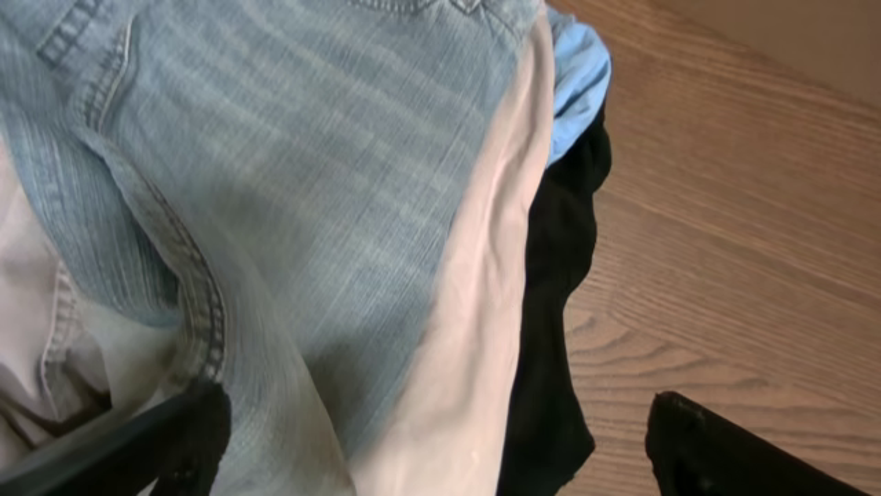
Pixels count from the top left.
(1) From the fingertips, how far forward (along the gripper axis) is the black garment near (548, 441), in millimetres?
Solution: 124
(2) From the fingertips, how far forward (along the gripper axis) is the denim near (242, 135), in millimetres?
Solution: 155
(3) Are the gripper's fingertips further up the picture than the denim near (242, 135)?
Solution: no
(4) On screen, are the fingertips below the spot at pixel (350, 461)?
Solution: no
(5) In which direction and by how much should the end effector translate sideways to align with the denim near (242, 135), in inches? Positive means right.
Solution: -3.9
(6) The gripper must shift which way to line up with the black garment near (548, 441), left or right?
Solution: right
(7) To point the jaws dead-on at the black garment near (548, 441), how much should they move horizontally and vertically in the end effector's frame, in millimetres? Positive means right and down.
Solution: (66, 155)
